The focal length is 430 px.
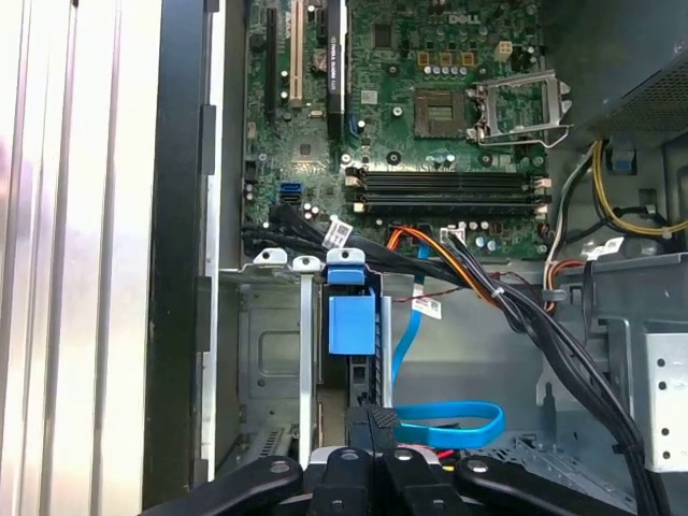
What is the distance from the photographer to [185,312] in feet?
0.571

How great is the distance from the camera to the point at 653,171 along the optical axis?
1.174 ft

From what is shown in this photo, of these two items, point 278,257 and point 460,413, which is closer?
point 278,257

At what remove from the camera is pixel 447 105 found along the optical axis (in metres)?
0.347

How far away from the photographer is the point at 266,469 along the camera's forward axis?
0.346 ft

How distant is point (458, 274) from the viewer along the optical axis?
0.285 metres

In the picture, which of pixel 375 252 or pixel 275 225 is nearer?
pixel 375 252

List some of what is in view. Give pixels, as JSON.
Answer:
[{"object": "blue flat cable", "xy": [452, 419]}]

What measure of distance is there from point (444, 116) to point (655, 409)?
0.822 ft

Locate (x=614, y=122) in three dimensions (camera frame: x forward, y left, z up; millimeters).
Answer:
(302, -195, 102)

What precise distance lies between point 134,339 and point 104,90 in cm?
21.4

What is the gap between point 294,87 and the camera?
33.3cm

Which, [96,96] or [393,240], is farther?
[96,96]

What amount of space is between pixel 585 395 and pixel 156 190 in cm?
23.5

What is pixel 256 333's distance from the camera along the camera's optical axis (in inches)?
13.54

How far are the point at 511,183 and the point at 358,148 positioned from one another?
0.408 feet

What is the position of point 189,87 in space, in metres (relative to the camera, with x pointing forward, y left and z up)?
(0.182, 0.066, 0.076)

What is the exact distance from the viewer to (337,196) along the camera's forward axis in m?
0.338
